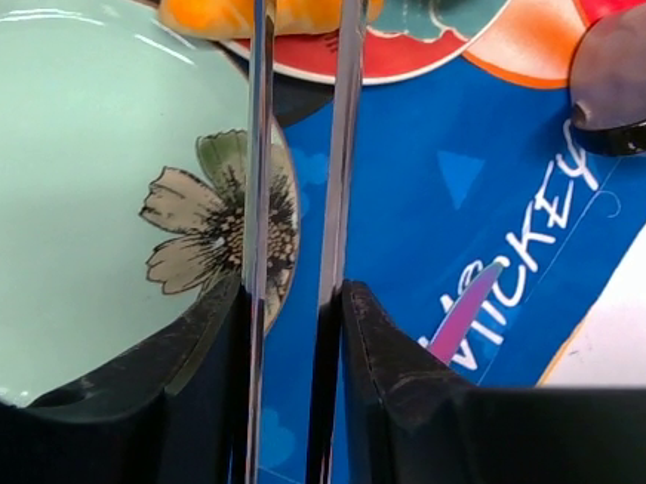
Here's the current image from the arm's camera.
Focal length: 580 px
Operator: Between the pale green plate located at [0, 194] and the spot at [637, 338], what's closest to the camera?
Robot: the pale green plate located at [0, 194]
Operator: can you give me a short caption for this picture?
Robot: a robot gripper reaches over colorful dishes and a pointed pink item.
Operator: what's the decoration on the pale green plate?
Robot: it has a flower with dark-outlined petals and a speckled center.
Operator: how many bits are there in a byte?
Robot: eight bits
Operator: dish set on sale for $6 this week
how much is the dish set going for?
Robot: 6 dollars
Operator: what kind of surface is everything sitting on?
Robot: it's a bright blue printed surface with white lettering on it.
